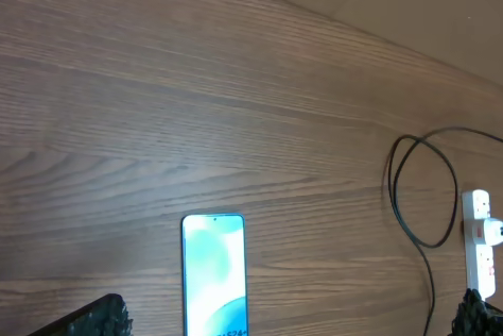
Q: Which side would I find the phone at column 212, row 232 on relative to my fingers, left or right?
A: The phone at column 212, row 232? left.
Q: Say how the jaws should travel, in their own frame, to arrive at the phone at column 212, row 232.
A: The gripper should go 3.9 inches to the left, 6.0 inches down and 10.9 inches forward.
